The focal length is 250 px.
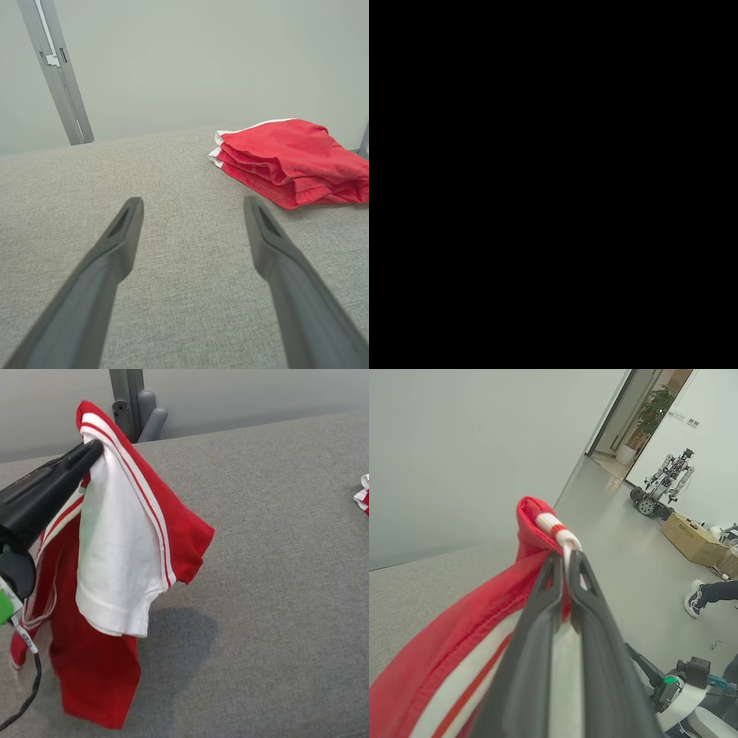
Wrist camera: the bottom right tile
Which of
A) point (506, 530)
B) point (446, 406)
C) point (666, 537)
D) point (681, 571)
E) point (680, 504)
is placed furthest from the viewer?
point (680, 504)

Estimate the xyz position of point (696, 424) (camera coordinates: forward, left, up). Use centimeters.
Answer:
(337.6, -204.2, 184.4)

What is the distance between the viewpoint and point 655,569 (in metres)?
2.357

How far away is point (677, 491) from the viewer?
3.563 metres

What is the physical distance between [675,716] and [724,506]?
4.136m

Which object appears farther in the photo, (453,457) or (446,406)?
(453,457)

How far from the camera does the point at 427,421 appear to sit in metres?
0.615

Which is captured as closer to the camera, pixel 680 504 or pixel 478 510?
pixel 478 510

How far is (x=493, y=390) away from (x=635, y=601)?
158.0 centimetres

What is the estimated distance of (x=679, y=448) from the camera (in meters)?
3.595

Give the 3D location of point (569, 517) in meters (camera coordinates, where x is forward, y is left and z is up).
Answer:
(2.442, -0.167, 0.366)

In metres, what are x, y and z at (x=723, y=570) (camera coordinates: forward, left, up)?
(3.192, -2.230, -0.218)

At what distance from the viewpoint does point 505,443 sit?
2.731 feet

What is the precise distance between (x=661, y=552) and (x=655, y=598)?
0.967 m

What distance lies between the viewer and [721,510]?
3.612m

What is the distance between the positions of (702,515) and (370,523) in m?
4.198

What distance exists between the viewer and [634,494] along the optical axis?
3618 millimetres

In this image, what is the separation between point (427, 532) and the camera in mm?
869

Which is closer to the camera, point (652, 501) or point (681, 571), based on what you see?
point (681, 571)

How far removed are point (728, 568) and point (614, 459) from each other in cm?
295.3

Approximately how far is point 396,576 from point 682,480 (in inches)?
154.30

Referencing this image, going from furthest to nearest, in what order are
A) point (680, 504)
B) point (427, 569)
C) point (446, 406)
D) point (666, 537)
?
point (680, 504), point (666, 537), point (446, 406), point (427, 569)

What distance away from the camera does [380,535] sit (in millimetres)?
747
